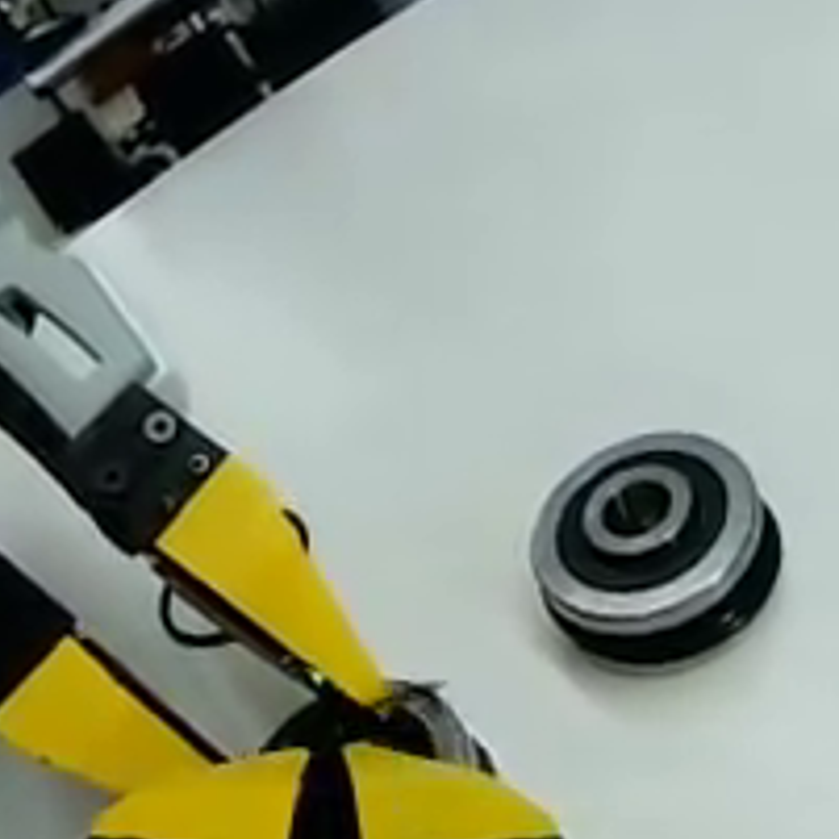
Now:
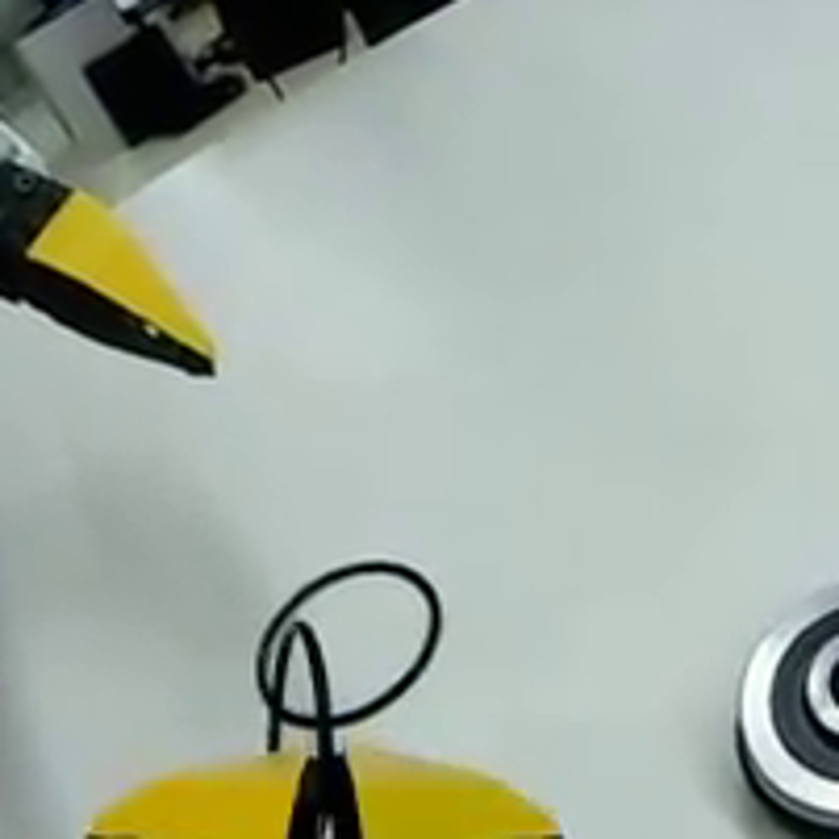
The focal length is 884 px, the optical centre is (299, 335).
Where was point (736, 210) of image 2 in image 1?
[563, 187]
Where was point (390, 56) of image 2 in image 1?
[288, 103]
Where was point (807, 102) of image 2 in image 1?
[634, 90]
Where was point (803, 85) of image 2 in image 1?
[632, 77]
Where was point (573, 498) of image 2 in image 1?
[414, 430]
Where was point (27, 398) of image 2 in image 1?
out of view
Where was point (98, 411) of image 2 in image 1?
hidden
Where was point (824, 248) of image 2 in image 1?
[635, 204]
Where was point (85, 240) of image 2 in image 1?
moved
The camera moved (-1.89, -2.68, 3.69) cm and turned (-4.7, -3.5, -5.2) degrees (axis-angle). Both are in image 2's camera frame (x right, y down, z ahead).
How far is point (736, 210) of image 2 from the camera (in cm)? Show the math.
Same point in image 1: (563, 187)
Lens distortion: too large to triangulate
Estimated depth ~ 24.0 cm
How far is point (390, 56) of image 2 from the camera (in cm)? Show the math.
Same point in image 1: (288, 103)
Lens distortion: too large to triangulate
Estimated depth ~ 54.0 cm
